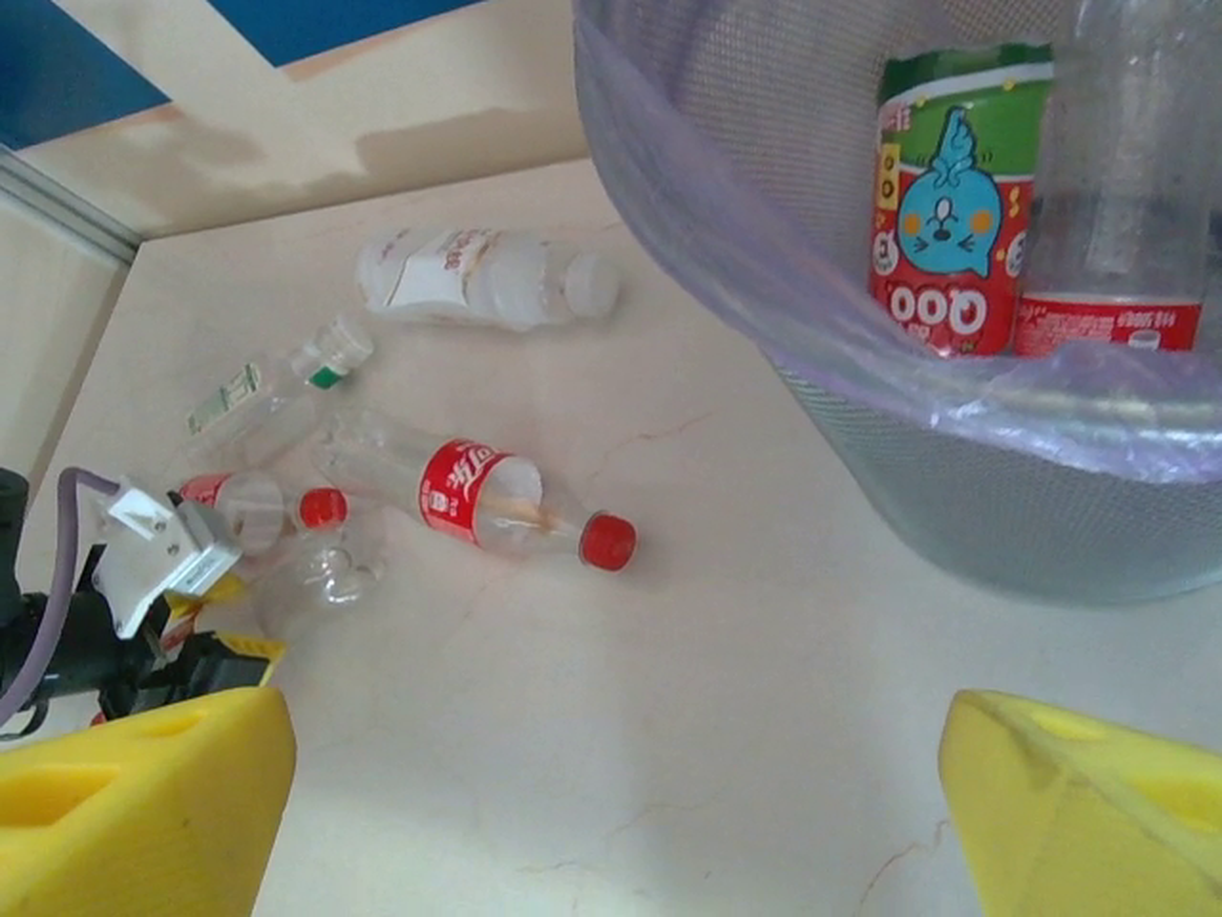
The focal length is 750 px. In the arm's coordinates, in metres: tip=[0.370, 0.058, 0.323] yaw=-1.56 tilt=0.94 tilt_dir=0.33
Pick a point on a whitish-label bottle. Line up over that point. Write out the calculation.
Whitish-label bottle: pixel (478, 277)
Going straight down, the gripper lands at: (875, 767)
Error right in the picture ≈ -0.204 m
Error up in the picture ≈ 0.298 m
Picture right, in the arm's axes = (cos(yaw), sin(yaw)) = (cos(-1.56), sin(-1.56)) = (0.011, -1.000)
Picture up, in the arm's axes = (-sin(yaw), cos(yaw)) = (1.000, 0.011)
Move = error right × picture right + error up × picture up = -0.204 × (0.011, -1.000) + 0.298 × (1.000, 0.011) = (0.296, 0.207) m
Goal = tip + move = (0.370, 0.058) + (0.296, 0.207) = (0.666, 0.265) m
Length of the move = √(0.296² + 0.207²) = 0.361 m
Lined up already (within 0.02 m)? 0.361 ≥ 0.02, so no
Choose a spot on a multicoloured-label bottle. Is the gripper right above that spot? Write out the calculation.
Multicoloured-label bottle: pixel (953, 191)
Going straight down, the gripper lands at: (875, 767)
Error right in the picture ≈ 0.069 m
Error up in the picture ≈ 0.201 m
Picture right, in the arm's axes = (cos(yaw), sin(yaw)) = (cos(-1.56), sin(-1.56)) = (0.011, -1.000)
Picture up, in the arm's axes = (-sin(yaw), cos(yaw)) = (1.000, 0.011)
Move = error right × picture right + error up × picture up = 0.069 × (0.011, -1.000) + 0.201 × (1.000, 0.011) = (0.202, -0.067) m
Goal = tip + move = (0.370, 0.058) + (0.202, -0.067) = (0.572, -0.009) m
Length of the move = √(0.202² + (-0.067)²) = 0.213 m
Lined up (within 0.02 m)? 0.213 ≥ 0.02, so no
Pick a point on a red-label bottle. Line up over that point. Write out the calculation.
Red-label bottle: pixel (487, 501)
Going straight down, the gripper lands at: (875, 767)
Error right in the picture ≈ -0.187 m
Error up in the picture ≈ 0.141 m
Picture right, in the arm's axes = (cos(yaw), sin(yaw)) = (cos(-1.56), sin(-1.56)) = (0.011, -1.000)
Picture up, in the arm's axes = (-sin(yaw), cos(yaw)) = (1.000, 0.011)
Move = error right × picture right + error up × picture up = -0.187 × (0.011, -1.000) + 0.141 × (1.000, 0.011) = (0.139, 0.189) m
Goal = tip + move = (0.370, 0.058) + (0.139, 0.189) = (0.509, 0.247) m
Length of the move = √(0.139² + 0.189²) = 0.235 m
Lined up already (within 0.02 m)? 0.235 ≥ 0.02, so no
